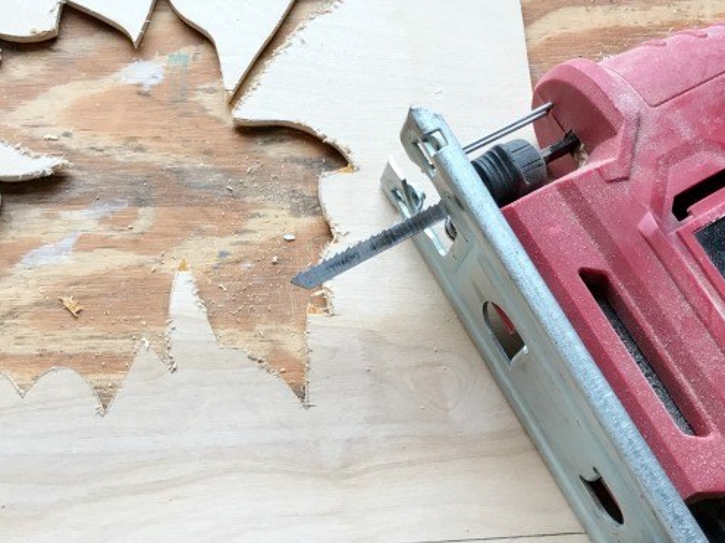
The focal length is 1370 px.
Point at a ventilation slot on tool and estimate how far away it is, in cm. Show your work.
Pixel: (634, 350)
Opposite edges: (586, 273), (690, 435)
Apparent size = sqrt((690 - 586)**2 + (435 - 273)**2) = 193 px
Actual size ~ 5.3 cm
Depth = focal length * actual size / apparent size = 1370 * 5.3 / 193 = 37.6 cm
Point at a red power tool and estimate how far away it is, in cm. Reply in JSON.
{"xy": [693, 305], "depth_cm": 37.1}
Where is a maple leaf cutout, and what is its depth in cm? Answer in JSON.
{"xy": [135, 206], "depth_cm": 42.0}
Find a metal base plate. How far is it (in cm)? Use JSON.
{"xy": [559, 395], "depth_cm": 37.2}
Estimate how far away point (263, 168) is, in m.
0.430
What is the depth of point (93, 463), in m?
0.386
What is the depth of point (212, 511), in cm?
38.5
